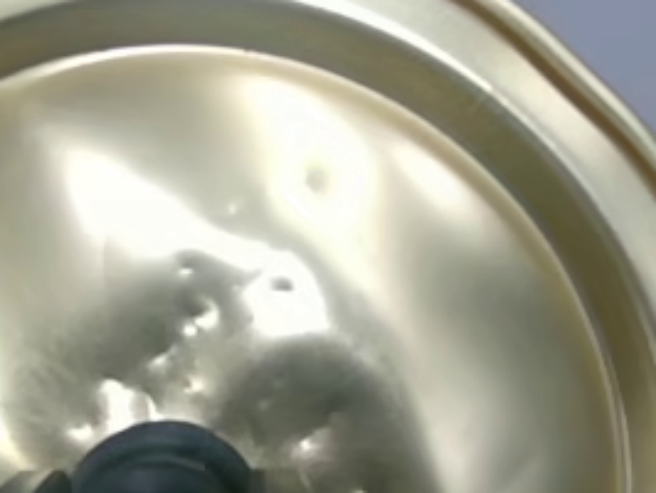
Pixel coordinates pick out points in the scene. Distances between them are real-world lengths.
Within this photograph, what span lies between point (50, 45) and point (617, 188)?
0.290 ft

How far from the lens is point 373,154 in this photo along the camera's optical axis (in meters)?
0.15

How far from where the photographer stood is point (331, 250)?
0.15 meters

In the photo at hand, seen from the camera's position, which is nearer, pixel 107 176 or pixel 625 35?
pixel 107 176

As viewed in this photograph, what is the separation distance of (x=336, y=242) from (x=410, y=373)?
2.3cm

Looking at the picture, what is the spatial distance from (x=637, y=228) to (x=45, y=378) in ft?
0.30

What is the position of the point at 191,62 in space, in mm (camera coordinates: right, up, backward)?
(-21, 28, -148)

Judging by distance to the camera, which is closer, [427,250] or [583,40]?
[427,250]

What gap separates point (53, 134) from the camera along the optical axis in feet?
0.48

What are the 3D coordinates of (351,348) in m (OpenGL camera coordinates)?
(0.003, -0.016, -0.146)

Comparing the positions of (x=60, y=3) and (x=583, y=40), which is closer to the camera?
(x=60, y=3)

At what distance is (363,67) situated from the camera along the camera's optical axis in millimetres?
148

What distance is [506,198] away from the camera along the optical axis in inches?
5.92

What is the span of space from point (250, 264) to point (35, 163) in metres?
0.04

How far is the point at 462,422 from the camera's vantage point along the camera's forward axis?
147mm

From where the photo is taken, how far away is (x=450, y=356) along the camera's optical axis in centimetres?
14.7

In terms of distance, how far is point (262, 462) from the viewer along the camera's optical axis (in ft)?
0.47

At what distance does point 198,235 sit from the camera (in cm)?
14.6

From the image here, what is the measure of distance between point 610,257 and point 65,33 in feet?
0.29

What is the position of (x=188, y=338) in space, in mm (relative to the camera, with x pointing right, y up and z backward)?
(-21, -14, -144)
